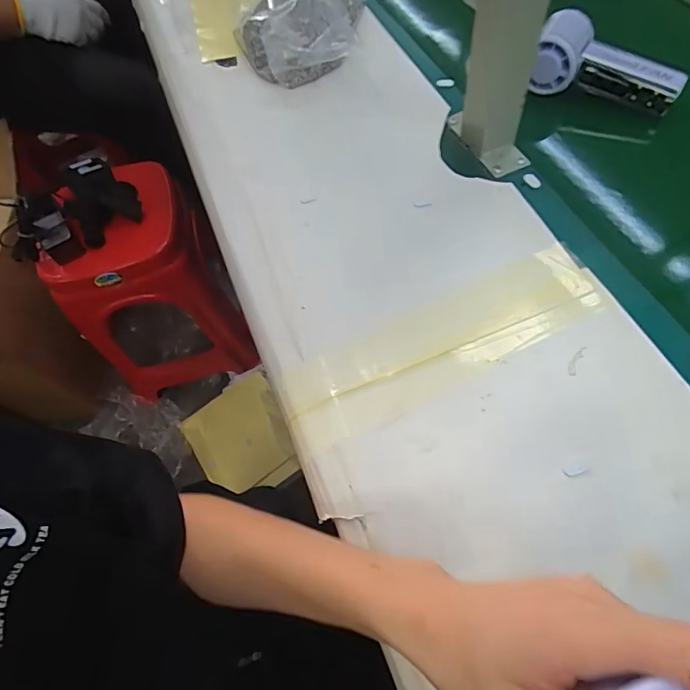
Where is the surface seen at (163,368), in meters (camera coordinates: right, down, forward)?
(-0.451, 0.060, 1.148)

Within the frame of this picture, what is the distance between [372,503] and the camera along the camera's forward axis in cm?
31.9

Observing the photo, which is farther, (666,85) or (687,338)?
(666,85)

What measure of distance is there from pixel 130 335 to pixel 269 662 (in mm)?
1065

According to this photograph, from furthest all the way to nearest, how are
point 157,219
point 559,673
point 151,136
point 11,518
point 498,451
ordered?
point 151,136 → point 157,219 → point 498,451 → point 11,518 → point 559,673

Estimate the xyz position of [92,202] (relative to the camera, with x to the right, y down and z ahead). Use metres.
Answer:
(-0.487, -0.275, 0.890)

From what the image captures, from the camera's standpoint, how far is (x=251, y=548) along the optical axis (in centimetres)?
28.9

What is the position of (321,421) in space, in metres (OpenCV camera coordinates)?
(-0.018, 0.057, 0.343)

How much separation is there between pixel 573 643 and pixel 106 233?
3.226 ft

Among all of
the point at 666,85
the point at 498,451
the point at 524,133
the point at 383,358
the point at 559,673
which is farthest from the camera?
the point at 524,133

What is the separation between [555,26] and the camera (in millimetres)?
469

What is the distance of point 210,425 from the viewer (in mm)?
1168

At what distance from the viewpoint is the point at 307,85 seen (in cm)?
54.8

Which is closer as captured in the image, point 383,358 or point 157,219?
point 383,358

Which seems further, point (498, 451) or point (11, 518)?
point (498, 451)

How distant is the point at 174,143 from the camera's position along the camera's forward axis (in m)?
1.01

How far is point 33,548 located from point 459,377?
0.932 ft

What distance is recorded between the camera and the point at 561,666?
15.6cm

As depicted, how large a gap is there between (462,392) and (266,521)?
16.7cm

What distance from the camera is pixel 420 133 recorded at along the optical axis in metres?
0.51

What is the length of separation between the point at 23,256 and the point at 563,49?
0.92m

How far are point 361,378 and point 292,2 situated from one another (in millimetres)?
410

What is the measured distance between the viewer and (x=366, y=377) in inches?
14.10
